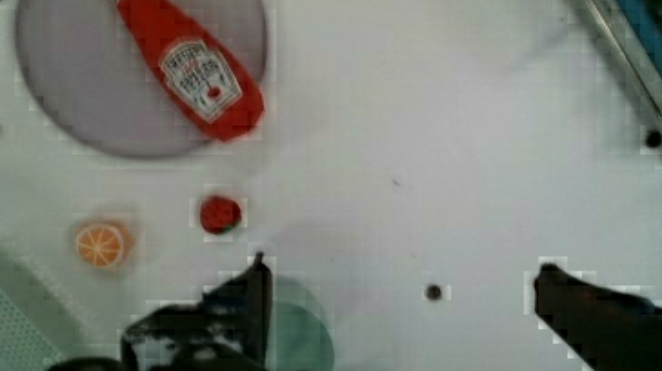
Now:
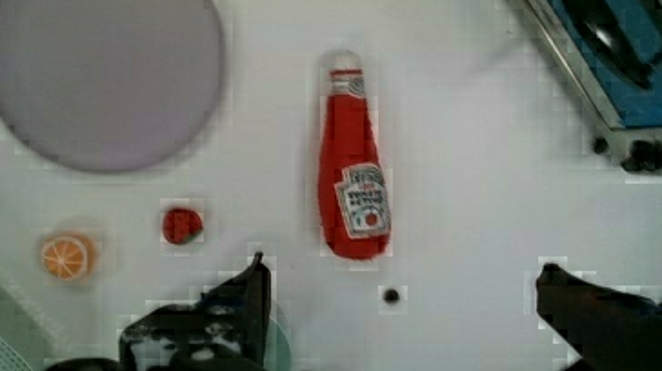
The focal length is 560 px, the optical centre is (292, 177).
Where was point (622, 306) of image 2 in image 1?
on the gripper
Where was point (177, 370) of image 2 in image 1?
on the gripper
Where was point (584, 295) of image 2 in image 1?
on the gripper
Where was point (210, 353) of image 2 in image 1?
on the gripper
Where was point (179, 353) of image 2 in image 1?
on the gripper
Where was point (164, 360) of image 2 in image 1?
on the gripper
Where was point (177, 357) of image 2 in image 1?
on the gripper
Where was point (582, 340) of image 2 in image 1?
on the gripper
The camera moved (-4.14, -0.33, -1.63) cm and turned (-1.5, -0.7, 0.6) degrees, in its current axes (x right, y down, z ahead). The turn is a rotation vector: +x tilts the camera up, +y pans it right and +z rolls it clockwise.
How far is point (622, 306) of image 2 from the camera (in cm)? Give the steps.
Same point in image 1: it moves with the camera, so can't triangulate
Depth ≈ 13.0 cm
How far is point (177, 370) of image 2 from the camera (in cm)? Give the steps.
Same point in image 1: it moves with the camera, so can't triangulate
Depth ≈ 10.0 cm
